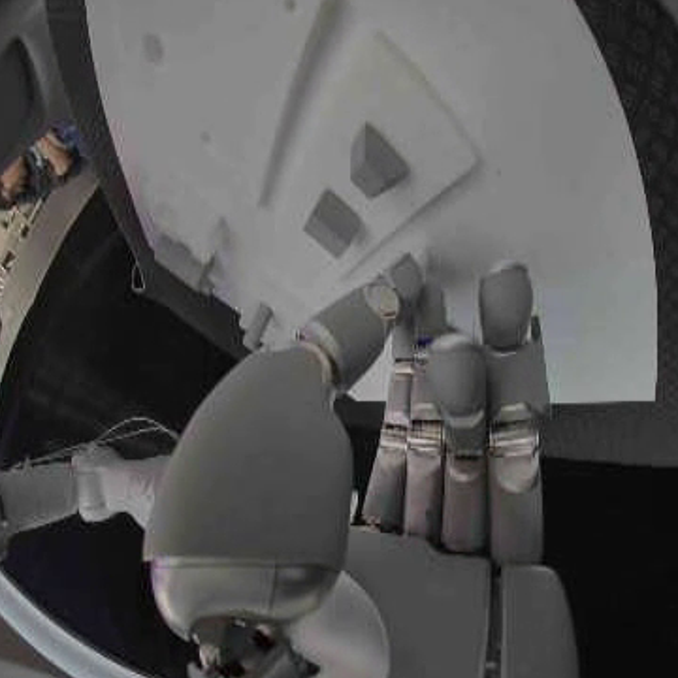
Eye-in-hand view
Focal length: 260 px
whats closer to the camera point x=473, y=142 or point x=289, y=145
point x=473, y=142
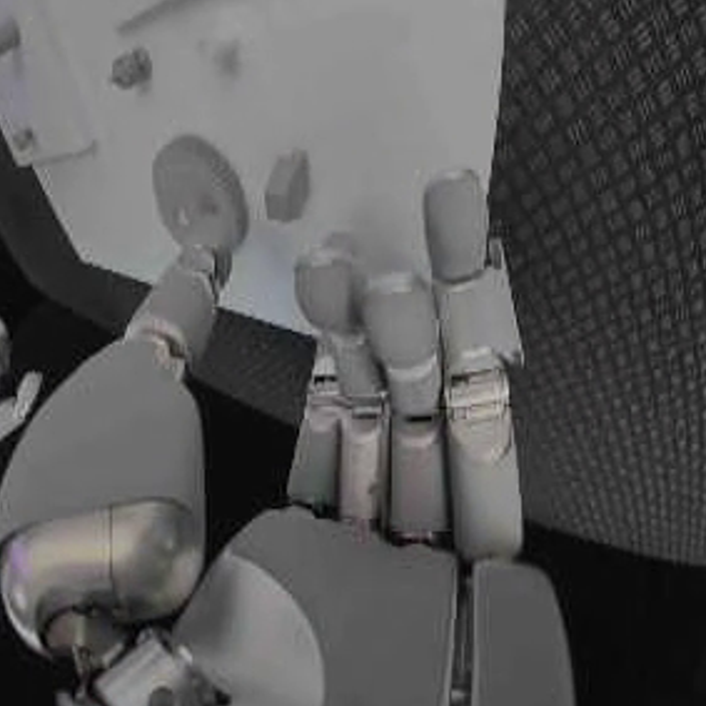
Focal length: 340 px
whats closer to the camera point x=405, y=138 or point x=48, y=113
point x=405, y=138
